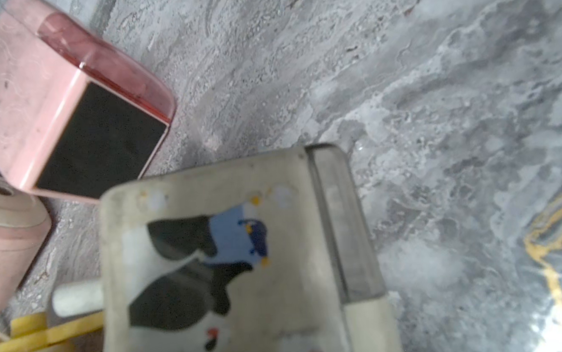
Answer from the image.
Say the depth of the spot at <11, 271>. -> Roughly 13.5cm from the viewpoint.
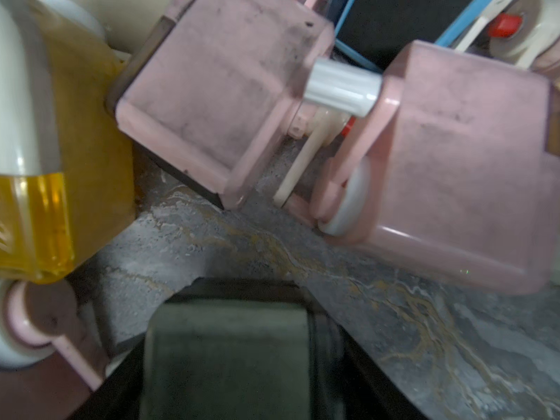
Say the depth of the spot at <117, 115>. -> Roughly 7.3cm from the viewpoint.
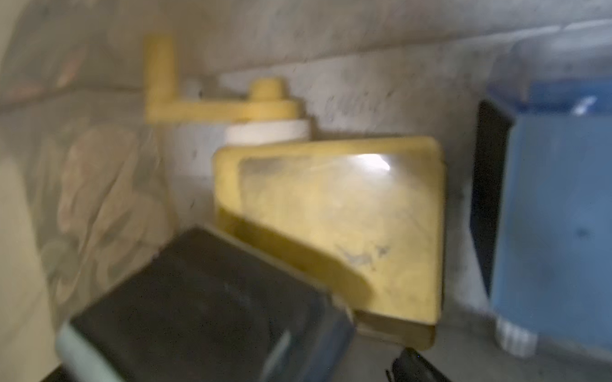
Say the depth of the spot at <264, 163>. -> Roughly 10.7cm from the viewpoint.
